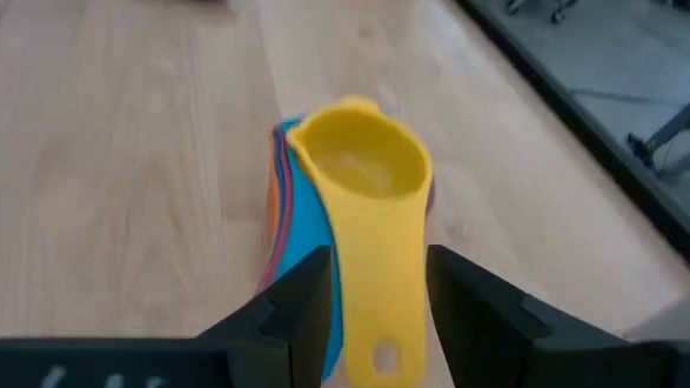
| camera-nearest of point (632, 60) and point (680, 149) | point (680, 149) |
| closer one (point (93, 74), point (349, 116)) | point (349, 116) |
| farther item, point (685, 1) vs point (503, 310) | point (685, 1) |
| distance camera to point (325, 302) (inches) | 3.3 |
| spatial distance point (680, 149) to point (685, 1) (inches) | 139.9 |
